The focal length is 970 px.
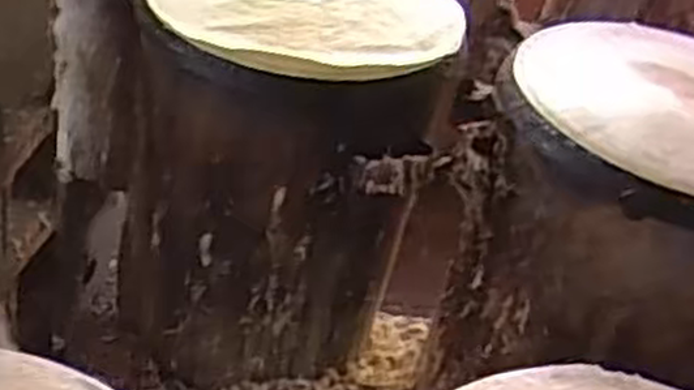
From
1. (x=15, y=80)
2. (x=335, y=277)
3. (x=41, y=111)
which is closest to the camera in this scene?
(x=15, y=80)

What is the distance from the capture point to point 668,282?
41.15 inches

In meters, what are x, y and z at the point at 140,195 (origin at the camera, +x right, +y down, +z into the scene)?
(-0.267, 0.000, 1.237)

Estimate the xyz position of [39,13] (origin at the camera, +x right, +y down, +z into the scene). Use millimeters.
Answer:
(-333, -198, 1035)

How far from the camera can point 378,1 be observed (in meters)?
1.184

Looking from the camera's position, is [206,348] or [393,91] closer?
[393,91]

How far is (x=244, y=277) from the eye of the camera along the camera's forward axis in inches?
46.56

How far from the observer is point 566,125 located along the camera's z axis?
3.385 ft

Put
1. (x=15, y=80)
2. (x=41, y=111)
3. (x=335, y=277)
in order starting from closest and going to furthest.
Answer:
1. (x=15, y=80)
2. (x=335, y=277)
3. (x=41, y=111)

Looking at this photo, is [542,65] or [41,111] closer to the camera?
[542,65]

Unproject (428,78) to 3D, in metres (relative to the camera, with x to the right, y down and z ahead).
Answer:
(0.090, -0.130, 1.117)

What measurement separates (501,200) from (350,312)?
285mm

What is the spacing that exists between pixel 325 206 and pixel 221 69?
0.207m

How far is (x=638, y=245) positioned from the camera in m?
1.031

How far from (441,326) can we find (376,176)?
0.274 metres

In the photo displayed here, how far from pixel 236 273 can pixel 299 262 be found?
80mm

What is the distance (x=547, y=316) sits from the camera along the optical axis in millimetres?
1102

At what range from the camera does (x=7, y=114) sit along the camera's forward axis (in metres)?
1.289

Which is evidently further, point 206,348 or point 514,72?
point 206,348

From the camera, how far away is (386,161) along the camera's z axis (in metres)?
1.104

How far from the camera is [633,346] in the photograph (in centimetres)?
107.4

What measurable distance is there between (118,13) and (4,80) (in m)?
0.355

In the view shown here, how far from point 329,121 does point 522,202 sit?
0.748 feet
